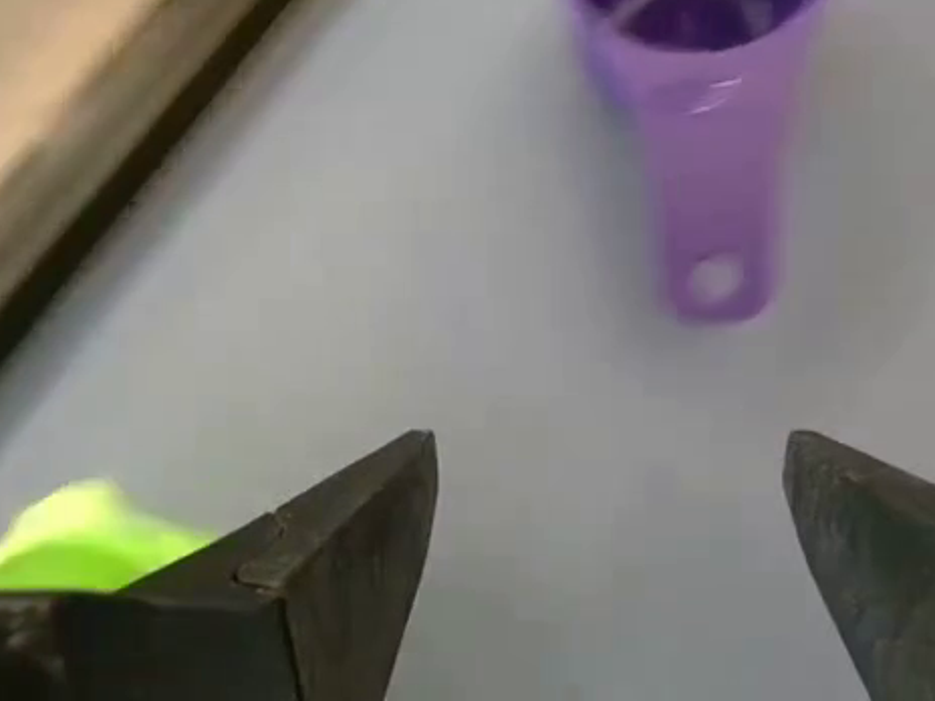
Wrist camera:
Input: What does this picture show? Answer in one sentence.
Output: Two dark gripper fingers are over a pale grey surface, with a purple scoop-like item at the top, a bright green object at the lower left and a wooden edge in the upper left corner.
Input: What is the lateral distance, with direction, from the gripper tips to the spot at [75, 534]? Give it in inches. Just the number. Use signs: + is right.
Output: -4.8
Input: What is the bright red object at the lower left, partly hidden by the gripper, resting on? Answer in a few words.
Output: It's bright green, on a grey surface.
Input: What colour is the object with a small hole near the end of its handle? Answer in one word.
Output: Purple
